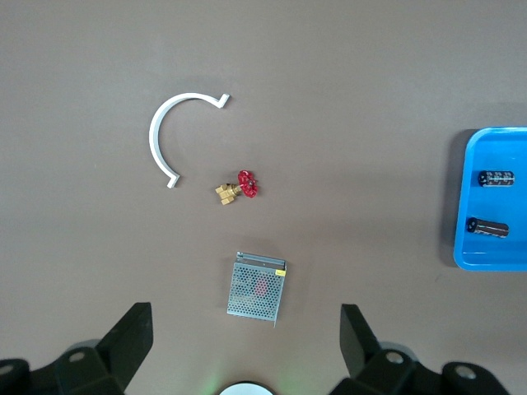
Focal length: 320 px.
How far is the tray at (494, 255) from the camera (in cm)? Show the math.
Actual size ≈ 26.6 cm
Edge pixels: (489, 127), (489, 271)
Size in the image = 271 − 127 = 144 px
Distance from the camera = focal length × actual size / size in the image = 320 × 26.6 / 144 = 59.1 cm
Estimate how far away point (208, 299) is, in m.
0.66
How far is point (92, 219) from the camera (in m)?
0.63
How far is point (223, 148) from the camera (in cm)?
59.5
